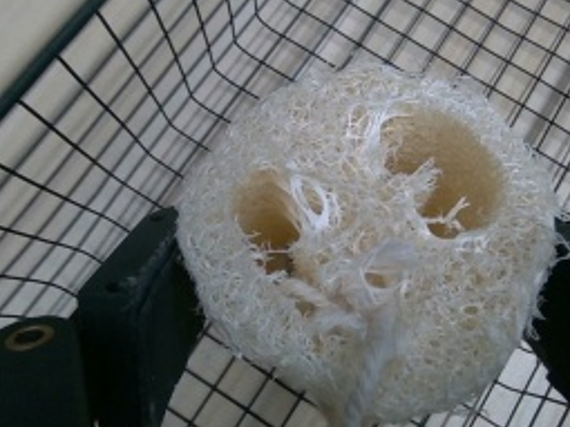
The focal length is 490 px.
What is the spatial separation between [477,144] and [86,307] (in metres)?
0.06

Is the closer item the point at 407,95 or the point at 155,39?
the point at 407,95

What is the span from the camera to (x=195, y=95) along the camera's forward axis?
178 millimetres

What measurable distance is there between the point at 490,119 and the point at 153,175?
0.13 metres

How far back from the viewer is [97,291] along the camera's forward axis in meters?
0.07

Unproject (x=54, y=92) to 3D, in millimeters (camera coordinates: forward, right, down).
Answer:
(178, -83, -44)

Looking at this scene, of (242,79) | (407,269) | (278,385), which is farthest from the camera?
(242,79)

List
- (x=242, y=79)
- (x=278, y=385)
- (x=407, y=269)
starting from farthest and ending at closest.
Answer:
(x=242, y=79), (x=278, y=385), (x=407, y=269)

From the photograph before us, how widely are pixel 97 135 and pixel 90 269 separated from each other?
4.7 cm

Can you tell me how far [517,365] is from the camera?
0.16m

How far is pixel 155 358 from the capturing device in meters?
0.07

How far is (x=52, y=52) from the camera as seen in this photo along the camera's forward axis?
3.98 inches

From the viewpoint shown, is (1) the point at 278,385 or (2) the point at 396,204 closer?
(2) the point at 396,204

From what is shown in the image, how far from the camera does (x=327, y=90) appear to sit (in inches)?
2.91

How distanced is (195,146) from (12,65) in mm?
76

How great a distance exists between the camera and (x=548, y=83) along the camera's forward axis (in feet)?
0.59

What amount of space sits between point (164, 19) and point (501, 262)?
16.4 cm

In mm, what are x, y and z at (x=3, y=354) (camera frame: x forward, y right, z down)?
(63, -36, 18)

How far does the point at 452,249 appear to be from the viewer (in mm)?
61

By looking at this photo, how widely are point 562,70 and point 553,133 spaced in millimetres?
27

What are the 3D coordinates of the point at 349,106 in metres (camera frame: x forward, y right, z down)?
(0.072, 0.010, -0.016)

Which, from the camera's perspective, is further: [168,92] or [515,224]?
[168,92]

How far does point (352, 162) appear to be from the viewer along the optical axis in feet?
0.23
